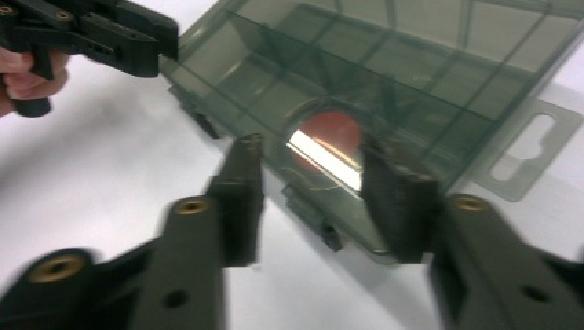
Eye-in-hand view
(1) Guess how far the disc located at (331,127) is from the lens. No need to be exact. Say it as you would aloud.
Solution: One hundred seventy-four millimetres
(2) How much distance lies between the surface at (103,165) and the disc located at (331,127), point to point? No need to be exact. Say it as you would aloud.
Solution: Two hundred one millimetres
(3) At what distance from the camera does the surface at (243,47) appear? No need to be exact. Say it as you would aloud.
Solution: Two hundred forty-four millimetres
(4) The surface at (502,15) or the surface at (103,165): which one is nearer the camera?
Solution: The surface at (502,15)
